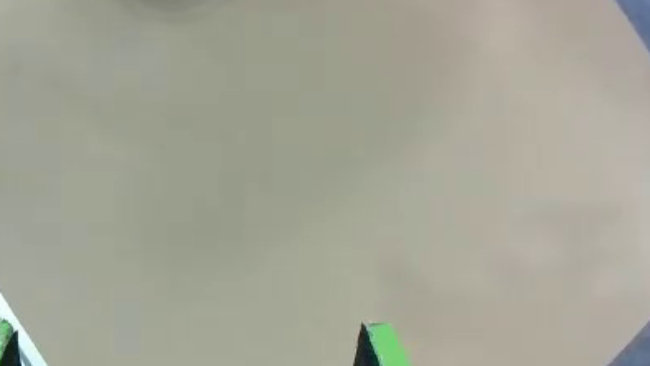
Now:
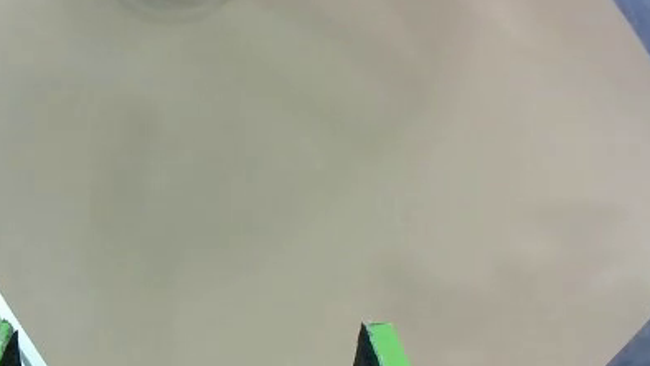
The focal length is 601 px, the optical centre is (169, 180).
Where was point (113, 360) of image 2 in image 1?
[113, 360]
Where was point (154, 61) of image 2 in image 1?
[154, 61]
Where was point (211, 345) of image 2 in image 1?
[212, 345]
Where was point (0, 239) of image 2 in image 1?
[0, 239]
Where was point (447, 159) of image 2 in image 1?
[448, 159]
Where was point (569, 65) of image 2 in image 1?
[571, 65]
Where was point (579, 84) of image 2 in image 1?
[581, 85]
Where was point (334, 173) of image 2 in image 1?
[334, 173]
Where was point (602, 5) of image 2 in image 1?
[604, 5]
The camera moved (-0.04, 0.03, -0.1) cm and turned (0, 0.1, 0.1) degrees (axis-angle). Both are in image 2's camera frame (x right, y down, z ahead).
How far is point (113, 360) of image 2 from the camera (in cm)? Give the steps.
Match in image 1: (113, 360)
Lens distortion: too large to triangulate
Estimated depth ≈ 45.4 cm
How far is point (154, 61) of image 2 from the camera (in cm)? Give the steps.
Match in image 1: (154, 61)
Lens distortion: small
Without the rotation = (154, 61) rotated by (0, -0.1, -0.1) degrees = (153, 61)
Shift in x = 153 - 154 = -1 px, too small to triangulate
Estimated depth ≈ 47.1 cm
